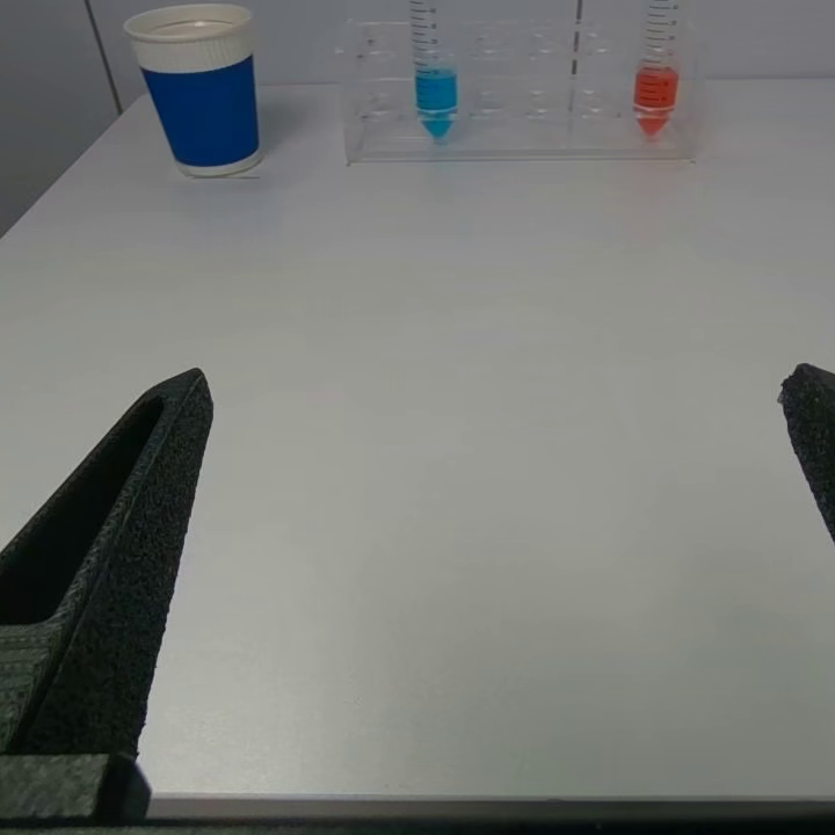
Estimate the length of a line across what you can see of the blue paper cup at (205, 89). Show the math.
Actual size ≈ 6.5 cm
Edges: (151, 94), (254, 86)
Size in the image = √((254 - 151)² + (94 - 86)²) = 103 px
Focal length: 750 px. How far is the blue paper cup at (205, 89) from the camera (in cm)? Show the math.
Distance from the camera = focal length · actual size / size in the image = 750 · 6.5 / 103 = 47.3 cm
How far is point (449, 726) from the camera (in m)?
0.219
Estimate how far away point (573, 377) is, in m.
0.338
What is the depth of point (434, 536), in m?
0.272
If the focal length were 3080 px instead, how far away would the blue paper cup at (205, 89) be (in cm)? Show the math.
Distance from the camera = focal length · actual size / size in the image = 3080 · 6.5 / 103 = 194.4 cm
